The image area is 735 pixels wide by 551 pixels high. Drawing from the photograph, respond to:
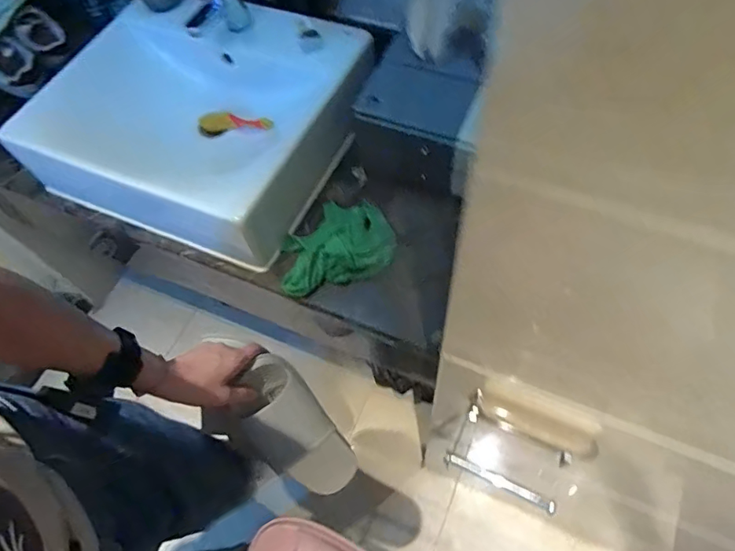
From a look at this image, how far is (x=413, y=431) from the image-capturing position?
1.25m

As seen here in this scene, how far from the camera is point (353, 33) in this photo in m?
0.83

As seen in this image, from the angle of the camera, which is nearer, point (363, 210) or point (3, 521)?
point (3, 521)

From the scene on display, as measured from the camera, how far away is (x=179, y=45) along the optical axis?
0.84 meters

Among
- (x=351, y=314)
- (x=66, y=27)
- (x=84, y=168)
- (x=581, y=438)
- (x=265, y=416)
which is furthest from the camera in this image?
(x=66, y=27)

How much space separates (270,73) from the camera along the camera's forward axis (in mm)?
846

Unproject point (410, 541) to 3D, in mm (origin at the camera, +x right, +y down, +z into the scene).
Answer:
(101, 619, 1146)

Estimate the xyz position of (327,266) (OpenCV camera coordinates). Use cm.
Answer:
(-6.0, -1.4, 74.4)

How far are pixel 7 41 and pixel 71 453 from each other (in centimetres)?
83.8

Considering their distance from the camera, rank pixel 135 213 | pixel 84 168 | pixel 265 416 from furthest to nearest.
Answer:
pixel 135 213
pixel 84 168
pixel 265 416

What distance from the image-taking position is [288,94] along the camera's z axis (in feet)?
2.78

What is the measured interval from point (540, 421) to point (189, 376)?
38.5 cm

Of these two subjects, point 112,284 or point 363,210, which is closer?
point 363,210

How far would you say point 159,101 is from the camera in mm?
849

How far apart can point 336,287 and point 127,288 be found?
81.8 centimetres

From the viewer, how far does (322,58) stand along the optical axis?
81.4 cm

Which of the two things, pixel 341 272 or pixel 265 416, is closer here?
pixel 265 416

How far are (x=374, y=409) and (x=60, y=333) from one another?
0.94 meters

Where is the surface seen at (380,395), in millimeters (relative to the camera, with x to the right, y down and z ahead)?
(35, 315, 1295)

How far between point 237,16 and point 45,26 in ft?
1.36

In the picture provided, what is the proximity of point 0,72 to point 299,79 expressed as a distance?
0.58 metres

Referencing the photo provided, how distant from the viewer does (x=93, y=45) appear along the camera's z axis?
832 mm

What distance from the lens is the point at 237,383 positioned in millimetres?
603
